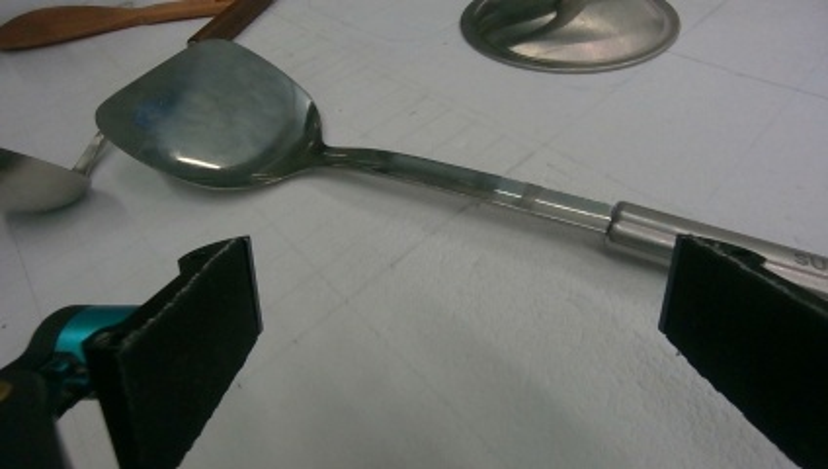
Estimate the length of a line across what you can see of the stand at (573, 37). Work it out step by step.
Physical size ~ 13.2 cm
Edges: (463, 37), (676, 37)
Size in the image = 676 - 463 = 213 px
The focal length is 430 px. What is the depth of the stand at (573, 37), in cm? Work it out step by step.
Distance from the camera = focal length * physical size / size in the image = 430 * 13.2 / 213 = 26.6 cm
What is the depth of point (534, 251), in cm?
17.1
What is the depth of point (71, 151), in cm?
24.9
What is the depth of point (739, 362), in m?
0.07
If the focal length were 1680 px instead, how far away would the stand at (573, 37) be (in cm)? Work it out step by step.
Distance from the camera = focal length * physical size / size in the image = 1680 * 13.2 / 213 = 104.1 cm
